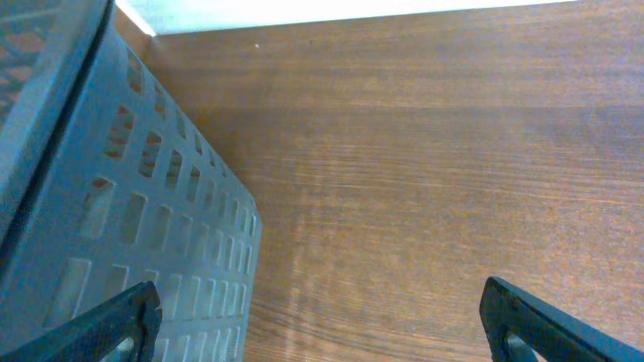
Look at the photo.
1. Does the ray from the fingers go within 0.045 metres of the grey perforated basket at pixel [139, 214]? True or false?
false
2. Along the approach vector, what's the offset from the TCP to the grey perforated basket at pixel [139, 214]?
69 millimetres
